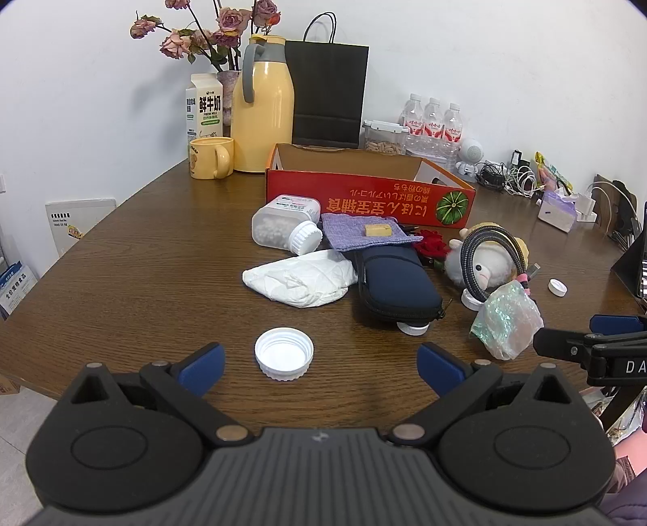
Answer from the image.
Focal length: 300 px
Question: Roughly where is the pill jar relative to the camera, in m? Use x right, y up, z backward for the axes and give x, y, z.
Answer: (-0.043, 0.055, -0.331)

Question: I need the 3D location of the yellow thermos in the camera's coordinate frame (x right, y up, z backward). What is it in m?
Answer: (-0.121, 0.332, -0.555)

Question: Estimate the camera-relative 3D coordinates of the mug. Units: m. Axes: x right, y up, z backward.
Answer: (-0.224, 0.225, -0.548)

